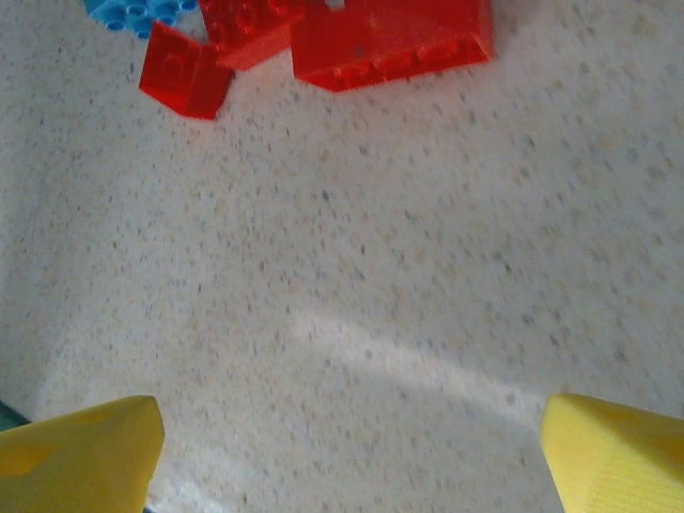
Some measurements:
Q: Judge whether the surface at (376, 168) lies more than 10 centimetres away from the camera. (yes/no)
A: yes
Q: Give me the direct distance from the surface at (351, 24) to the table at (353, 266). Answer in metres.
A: 0.095 metres
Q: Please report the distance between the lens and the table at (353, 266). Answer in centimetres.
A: 18.7 centimetres
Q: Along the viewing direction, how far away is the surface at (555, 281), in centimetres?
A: 15.1 centimetres
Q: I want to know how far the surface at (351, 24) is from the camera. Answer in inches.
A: 5.3 inches
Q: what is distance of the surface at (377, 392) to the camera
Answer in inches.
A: 7.7 inches
